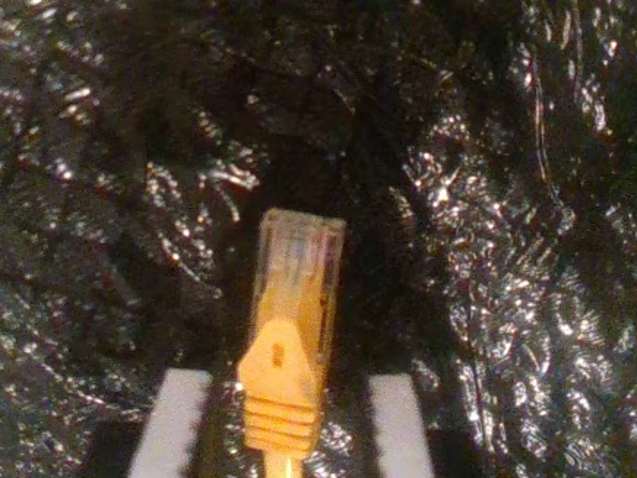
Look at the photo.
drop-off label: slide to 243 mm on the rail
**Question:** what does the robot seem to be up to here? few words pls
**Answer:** Lining up to grip a cable plug

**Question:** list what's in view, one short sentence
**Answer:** A yellow cable with a clear plastic plug, two white gripper fingers and a shiny, crinkled black surface.

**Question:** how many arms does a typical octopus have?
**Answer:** A typical octopus has eight arms.

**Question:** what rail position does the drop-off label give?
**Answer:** The label gives 243 mm on the rail.

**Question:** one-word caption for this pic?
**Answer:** Connector

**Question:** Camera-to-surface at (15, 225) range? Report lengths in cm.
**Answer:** 13.5 cm

